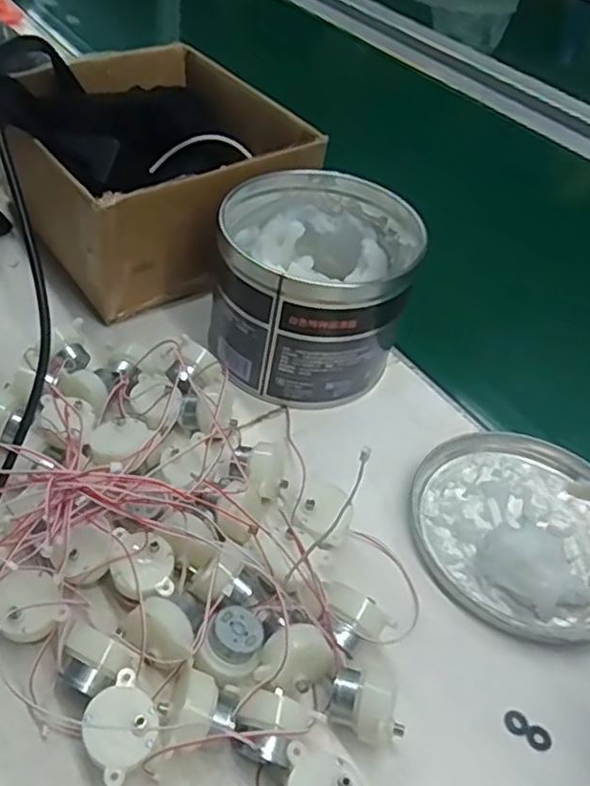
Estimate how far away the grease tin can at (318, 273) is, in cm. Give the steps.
Edge pixels: (317, 169), (317, 408)
Actual size: about 16.4 cm
Size in pixels = 408 - 169 = 239 px
Focal length: about 640 px
Depth = focal length * actual size / size in pixels = 640 * 16.4 / 239 = 43.9 cm
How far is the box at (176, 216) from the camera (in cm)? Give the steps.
Edge pixels: (288, 110), (101, 319)
Actual size: about 22.7 cm
Size in pixels = sqrt((288 - 101)^2 + (319 - 110)^2) = 280 px
Depth = focal length * actual size / size in pixels = 640 * 22.7 / 280 = 51.9 cm
